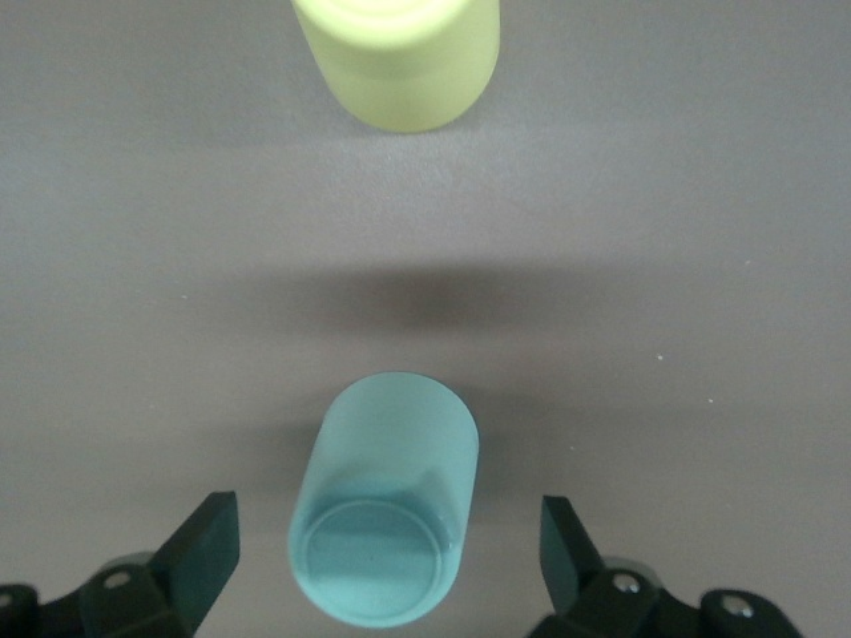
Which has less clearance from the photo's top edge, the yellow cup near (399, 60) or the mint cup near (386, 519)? the yellow cup
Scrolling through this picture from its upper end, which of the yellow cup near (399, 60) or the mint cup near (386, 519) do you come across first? the yellow cup
